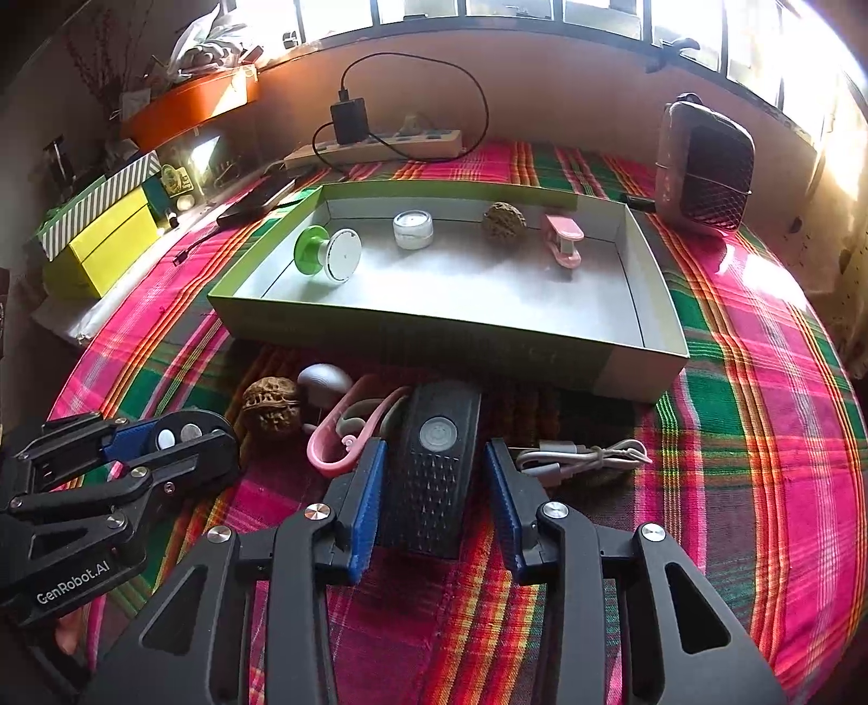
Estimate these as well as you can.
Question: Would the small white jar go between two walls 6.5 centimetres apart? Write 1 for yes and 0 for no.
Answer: 1

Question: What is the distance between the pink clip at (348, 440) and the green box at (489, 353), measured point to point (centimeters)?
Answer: 6.5

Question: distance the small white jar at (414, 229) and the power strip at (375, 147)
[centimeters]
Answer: 26.0

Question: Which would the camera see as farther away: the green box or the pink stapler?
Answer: pink stapler

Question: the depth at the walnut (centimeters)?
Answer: 12.3

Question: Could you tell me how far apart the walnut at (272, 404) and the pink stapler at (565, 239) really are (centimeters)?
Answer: 18.3

